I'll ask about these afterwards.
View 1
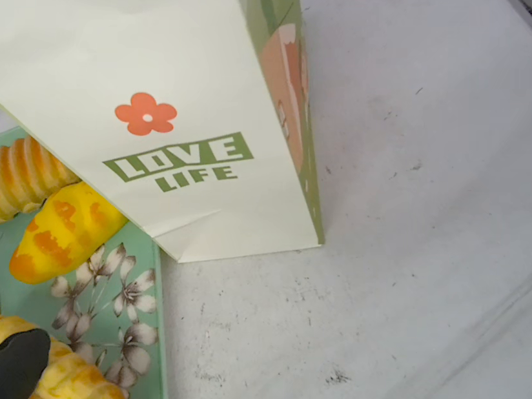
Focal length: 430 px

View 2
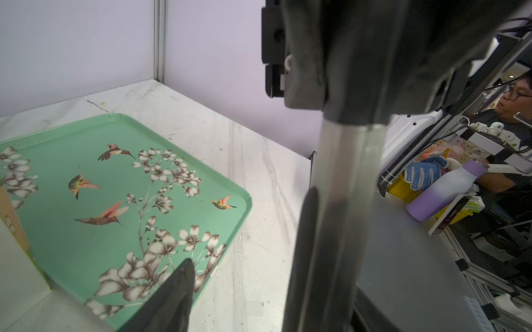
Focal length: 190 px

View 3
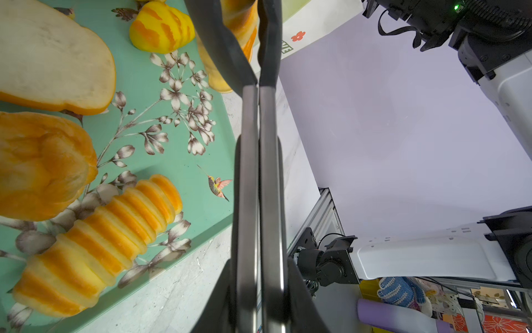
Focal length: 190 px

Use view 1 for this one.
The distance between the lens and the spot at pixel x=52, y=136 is 7.5 inches.
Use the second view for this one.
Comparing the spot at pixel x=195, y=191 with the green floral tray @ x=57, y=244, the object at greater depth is the spot at pixel x=195, y=191.
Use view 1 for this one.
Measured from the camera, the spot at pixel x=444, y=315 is 11.1 inches away.
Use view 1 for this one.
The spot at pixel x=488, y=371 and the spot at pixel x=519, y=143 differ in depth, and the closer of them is the spot at pixel x=488, y=371.
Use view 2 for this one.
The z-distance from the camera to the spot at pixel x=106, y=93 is 22.7 inches.
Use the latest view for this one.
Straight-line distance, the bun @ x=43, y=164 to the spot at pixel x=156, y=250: 5.7 inches.
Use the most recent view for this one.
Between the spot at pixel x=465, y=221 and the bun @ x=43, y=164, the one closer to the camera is the bun @ x=43, y=164.
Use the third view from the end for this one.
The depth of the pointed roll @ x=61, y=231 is 12.7 inches.
